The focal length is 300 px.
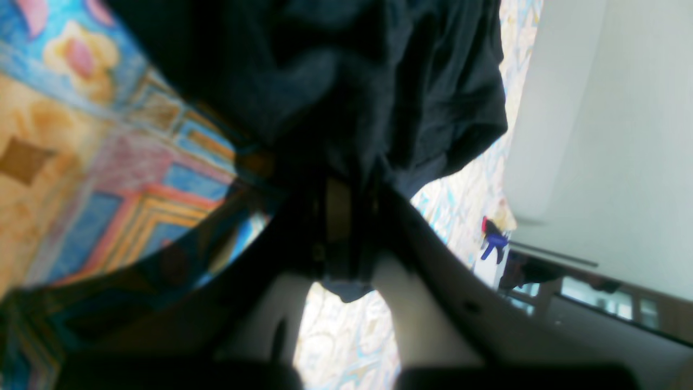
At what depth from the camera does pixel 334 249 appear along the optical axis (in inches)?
3.75

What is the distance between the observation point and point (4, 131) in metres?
0.049

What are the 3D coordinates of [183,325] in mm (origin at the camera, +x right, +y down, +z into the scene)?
(-29, 23, 51)

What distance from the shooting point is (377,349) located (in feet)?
0.593

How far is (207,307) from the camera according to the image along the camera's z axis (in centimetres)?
5.5

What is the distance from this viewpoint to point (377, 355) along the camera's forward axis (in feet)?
0.600

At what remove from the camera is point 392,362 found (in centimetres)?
20.2

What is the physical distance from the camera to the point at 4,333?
0.057 m

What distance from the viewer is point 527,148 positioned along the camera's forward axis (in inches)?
14.27

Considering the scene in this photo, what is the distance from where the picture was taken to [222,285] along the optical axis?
2.40 inches
